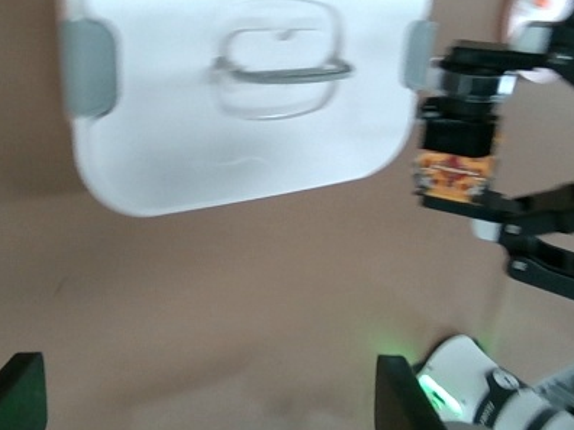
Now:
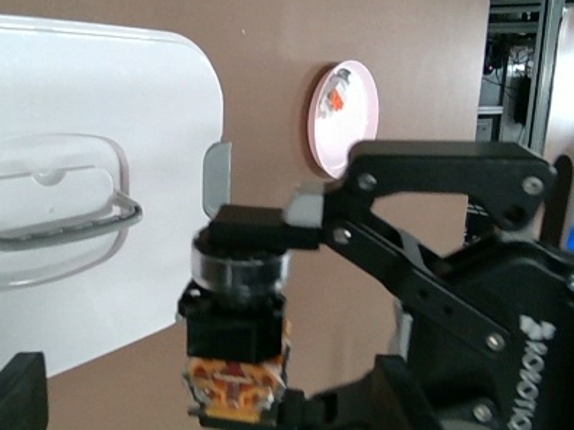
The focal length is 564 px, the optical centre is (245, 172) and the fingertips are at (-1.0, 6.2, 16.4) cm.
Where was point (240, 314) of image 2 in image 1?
[465, 118]
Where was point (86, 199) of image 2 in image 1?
[307, 56]
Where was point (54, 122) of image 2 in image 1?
out of view
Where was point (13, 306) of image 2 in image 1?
[248, 134]
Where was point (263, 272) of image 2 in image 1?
[486, 86]
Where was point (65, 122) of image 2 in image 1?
out of view
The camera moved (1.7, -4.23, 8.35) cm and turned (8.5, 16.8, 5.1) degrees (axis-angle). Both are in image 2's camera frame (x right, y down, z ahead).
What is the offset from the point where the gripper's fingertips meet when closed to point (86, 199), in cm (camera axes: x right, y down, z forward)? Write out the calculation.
Match in image 1: (307, 56)
Lens distortion: small
Corrected for the turn = (307, 56) rotated by (-8.5, -16.8, -5.1) degrees = (134, 143)
Shift in y = 143 - 199 = -56 px
Pixels from centre = 143 - 172 = -29 px
Depth = (focal length * move down - pixels from centre * move ahead) / shift = (564 * (-4.23) - (-29) * 8.35) / (-56) = (-2385.72 - (-242.15)) / (-56) = -2143.57 / (-56) = 38.3 cm
Right of the camera = (x - centre x) * depth / focal length = (86 - 245) * 38.3 / 564 = -10.8 cm
Down from the camera = (y - centre y) * depth / focal length = (199 - 172) * 38.3 / 564 = 1.8 cm
From the fingertips = (right, down, depth) - fingertips = (-10.8, 1.8, 38.3) - (-1.0, 6.2, 16.4) = (-9.8, -4.4, 21.9) cm
Between the fingers? no
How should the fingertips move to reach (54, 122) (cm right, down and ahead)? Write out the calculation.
Match in image 1: out of view, so can't triangulate
Estimated depth: about 35.6 cm
Right of the camera = (x - centre x) * depth / focal length = (54 - 245) * 35.6 / 564 = -12.1 cm
Down from the camera = (y - centre y) * depth / focal length = (122 - 172) * 35.6 / 564 = -3.2 cm
From the fingertips = (right, down, depth) - fingertips = (-12.1, -3.2, 35.6) - (-1.0, 6.2, 16.4) = (-11.1, -9.4, 19.2) cm
Between the fingers? no
